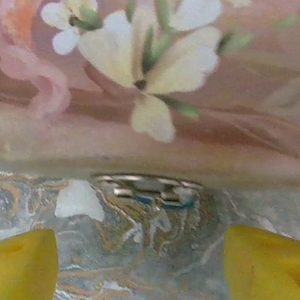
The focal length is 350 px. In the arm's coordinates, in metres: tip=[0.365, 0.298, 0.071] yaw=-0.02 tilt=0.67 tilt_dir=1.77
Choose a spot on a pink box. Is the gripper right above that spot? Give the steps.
Pink box: at (136, 30)
Going straight down, the gripper lands at: (162, 223)
Error right in the image ≈ 0.006 m (measured in the arm's xy plane; from this camera angle, the point appears left of the landing spot)
Error up in the image ≈ 0.045 m
Image right, in the arm's axes = (cos(yaw), sin(yaw)) = (cos(-0.02), sin(-0.02)) = (1.000, -0.020)
Image up, in the arm's axes = (-sin(yaw), cos(yaw)) = (0.020, 1.000)
Move = error right × image right + error up × image up = 0.006 × (1.000, -0.020) + 0.045 × (0.020, 1.000) = (0.007, 0.045) m
Target = tip + move = (0.365, 0.298) + (0.007, 0.045) = (0.372, 0.343) m
Distance to move = √(0.007² + 0.045²) = 0.046 m
Lined up (within 0.02 m)? 0.046 ≥ 0.02, so no
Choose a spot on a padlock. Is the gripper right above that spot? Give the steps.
Padlock: at (150, 188)
Going straight down, the gripper lands at: (162, 223)
Error right in the image ≈ 0.007 m (measured in the arm's xy plane; from this camera angle, the point appears left of the landing spot)
Error up in the image ≈ 0.015 m
Image right, in the arm's axes = (cos(yaw), sin(yaw)) = (cos(-0.02), sin(-0.02)) = (1.000, -0.020)
Image up, in the arm's axes = (-sin(yaw), cos(yaw)) = (0.020, 1.000)
Move = error right × image right + error up × image up = 0.007 × (1.000, -0.020) + 0.015 × (0.020, 1.000) = (0.007, 0.015) m
Target = tip + move = (0.365, 0.298) + (0.007, 0.015) = (0.372, 0.313) m
Distance to move = √(0.007² + 0.015²) = 0.017 m
Lined up (within 0.02 m)? 0.017 < 0.02, so yes
